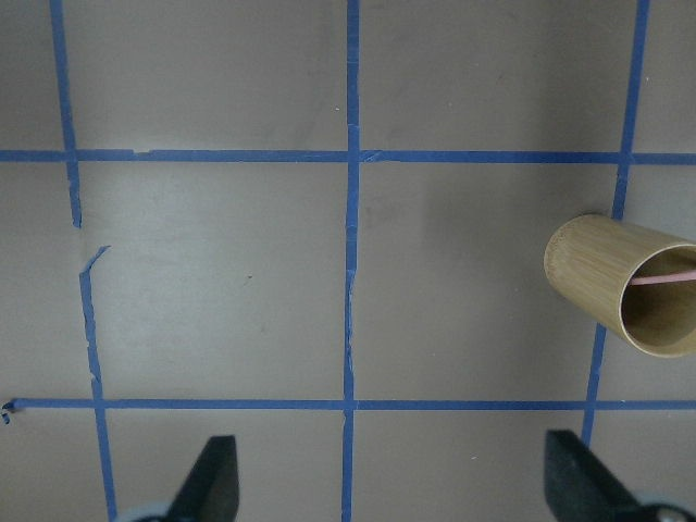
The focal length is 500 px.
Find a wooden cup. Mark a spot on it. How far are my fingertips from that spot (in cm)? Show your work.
Where the fingertips would meet: at (388, 446), depth ≈ 16.0 cm
Wooden cup: at (595, 252), depth ≈ 37.7 cm
Ahead = object depth - fingertip depth = 37.7 - 16.0 = 21.7 cm
Right of the fingertips ≈ 17.0 cm
Down from the fingertips ≈ -6.4 cm
Straight-line distance = sqrt(ahead^2 + right^2 + down^2) = sqrt(21.7^2 + 17.0^2 + (-6.4)^2) = 28.3 cm
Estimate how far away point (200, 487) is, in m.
0.12
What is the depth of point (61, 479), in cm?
51.0
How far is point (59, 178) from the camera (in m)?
0.44
